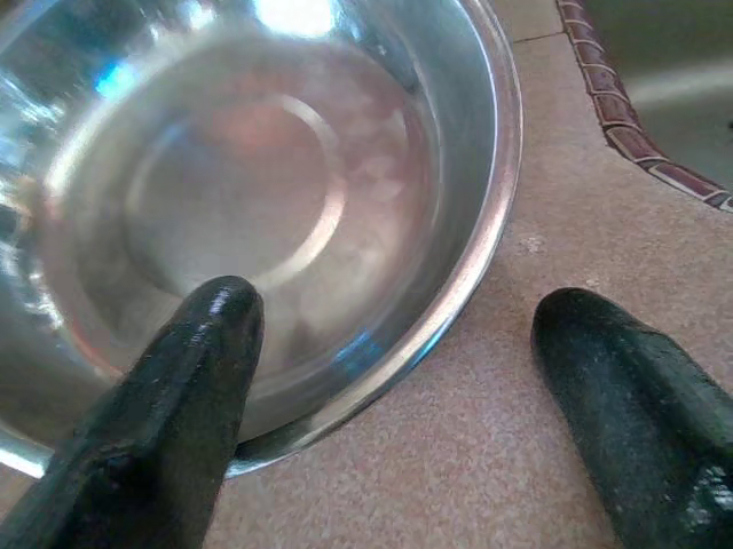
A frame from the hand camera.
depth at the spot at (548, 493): 3.5 inches
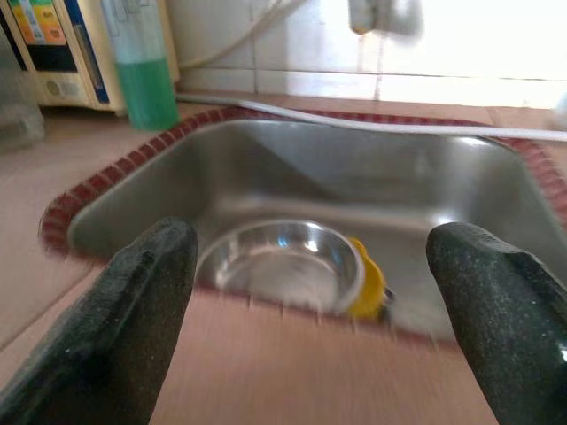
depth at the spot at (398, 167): 18.7 inches
